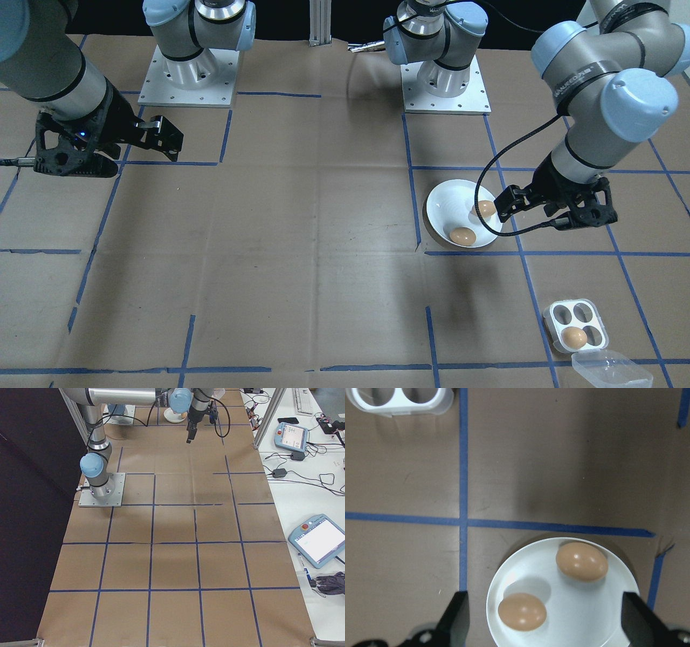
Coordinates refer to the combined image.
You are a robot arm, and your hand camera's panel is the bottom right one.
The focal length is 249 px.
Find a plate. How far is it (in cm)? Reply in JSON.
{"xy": [577, 617], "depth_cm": 31.0}
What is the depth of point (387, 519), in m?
0.31
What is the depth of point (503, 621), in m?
0.29
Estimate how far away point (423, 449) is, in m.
0.29
